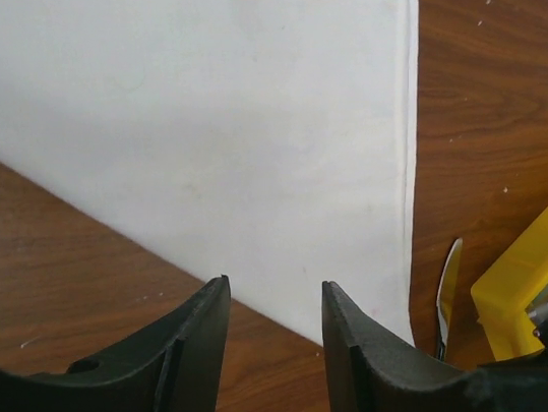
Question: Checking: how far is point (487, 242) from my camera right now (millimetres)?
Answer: Approximately 401 millimetres

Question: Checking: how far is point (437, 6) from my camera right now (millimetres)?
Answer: Approximately 304 millimetres

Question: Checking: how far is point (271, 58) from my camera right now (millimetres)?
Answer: Approximately 255 millimetres

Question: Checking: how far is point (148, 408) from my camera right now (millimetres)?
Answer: Approximately 65 millimetres

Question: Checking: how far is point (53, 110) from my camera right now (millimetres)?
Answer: Approximately 211 millimetres

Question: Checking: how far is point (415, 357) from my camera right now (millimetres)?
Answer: Approximately 76 millimetres

